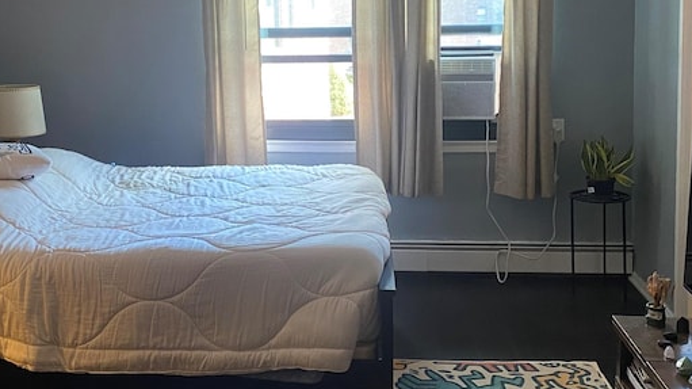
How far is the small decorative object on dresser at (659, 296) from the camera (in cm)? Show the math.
Edge pixels: (659, 274), (652, 326)
Real size ≈ 16.9 cm
Size in pixels = √((659 - 652)² + (326 - 274)²) = 52 px
Focal length ≈ 870 px
Distance from the camera = focal length × real size / size in pixels = 870 × 16.9 / 52 = 282.7 cm
